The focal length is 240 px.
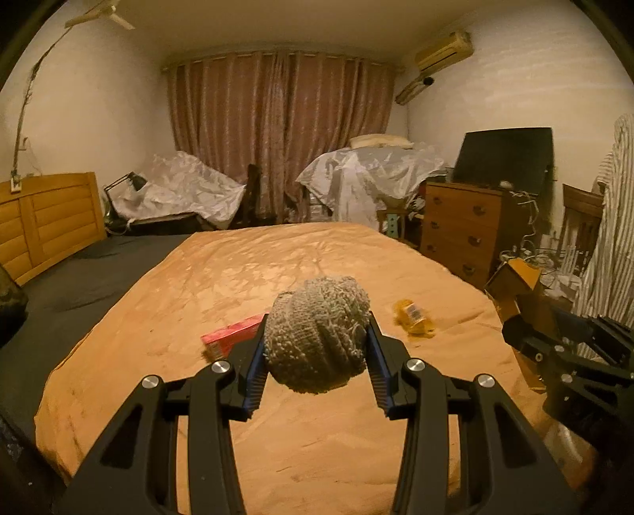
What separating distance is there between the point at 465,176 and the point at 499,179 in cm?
34.3

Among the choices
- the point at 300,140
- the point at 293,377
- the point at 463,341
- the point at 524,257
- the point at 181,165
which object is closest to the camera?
the point at 293,377

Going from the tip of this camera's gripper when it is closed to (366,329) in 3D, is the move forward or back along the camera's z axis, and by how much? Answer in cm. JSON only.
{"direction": "back", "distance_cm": 2.8}

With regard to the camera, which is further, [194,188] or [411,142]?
[411,142]

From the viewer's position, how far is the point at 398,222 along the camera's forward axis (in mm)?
2076

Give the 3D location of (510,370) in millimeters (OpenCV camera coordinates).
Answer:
(343, 198, 299)

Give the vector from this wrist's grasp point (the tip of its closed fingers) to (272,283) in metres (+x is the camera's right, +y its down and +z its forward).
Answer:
(-0.139, 0.030, 0.577)

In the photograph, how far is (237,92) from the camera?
204.4 cm

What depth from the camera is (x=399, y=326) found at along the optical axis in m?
0.480

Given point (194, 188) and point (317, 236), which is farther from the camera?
point (194, 188)

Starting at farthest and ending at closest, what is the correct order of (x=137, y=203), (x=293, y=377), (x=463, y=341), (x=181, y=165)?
(x=181, y=165) > (x=137, y=203) > (x=463, y=341) > (x=293, y=377)

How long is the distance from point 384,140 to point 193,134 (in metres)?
2.040

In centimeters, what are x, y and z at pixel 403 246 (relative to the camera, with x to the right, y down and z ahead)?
(36.6, -6.4, 101.0)

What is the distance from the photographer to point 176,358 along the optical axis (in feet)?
1.212

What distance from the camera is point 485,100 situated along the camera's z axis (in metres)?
1.261

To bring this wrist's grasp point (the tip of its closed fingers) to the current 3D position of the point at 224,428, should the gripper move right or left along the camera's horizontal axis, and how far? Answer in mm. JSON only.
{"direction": "left", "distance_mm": 26}

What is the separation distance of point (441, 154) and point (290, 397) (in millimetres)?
2385

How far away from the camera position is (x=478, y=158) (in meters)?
1.406

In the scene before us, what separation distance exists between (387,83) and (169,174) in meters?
2.680

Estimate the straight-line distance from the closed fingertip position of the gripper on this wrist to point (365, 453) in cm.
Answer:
22.3

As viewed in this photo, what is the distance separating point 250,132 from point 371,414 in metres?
2.631

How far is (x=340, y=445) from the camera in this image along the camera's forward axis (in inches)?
9.22

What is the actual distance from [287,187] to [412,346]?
7.648ft

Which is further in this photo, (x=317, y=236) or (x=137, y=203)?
(x=137, y=203)

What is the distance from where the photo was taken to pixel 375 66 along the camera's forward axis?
2217 millimetres

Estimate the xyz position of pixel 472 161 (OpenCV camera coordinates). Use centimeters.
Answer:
(116.9, -76.1, 146.2)

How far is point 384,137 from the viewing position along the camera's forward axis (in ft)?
7.421
